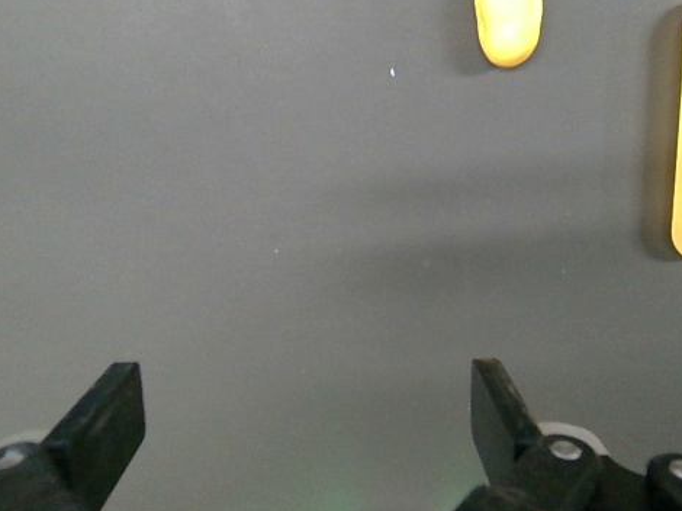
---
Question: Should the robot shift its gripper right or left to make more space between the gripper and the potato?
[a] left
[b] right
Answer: a

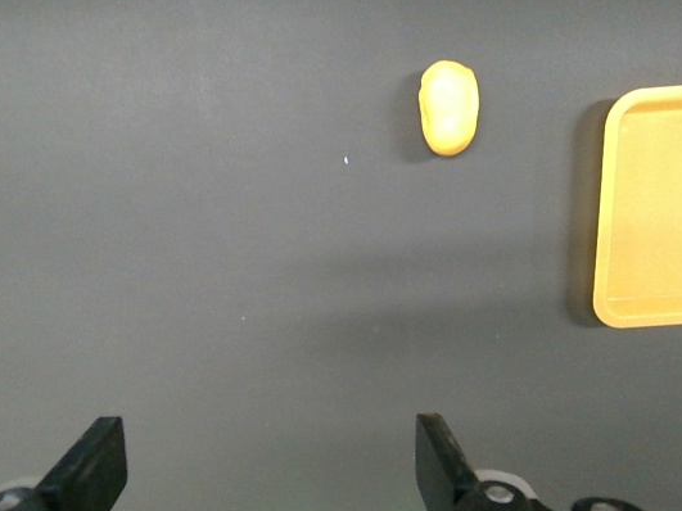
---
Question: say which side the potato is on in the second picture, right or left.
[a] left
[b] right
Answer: b

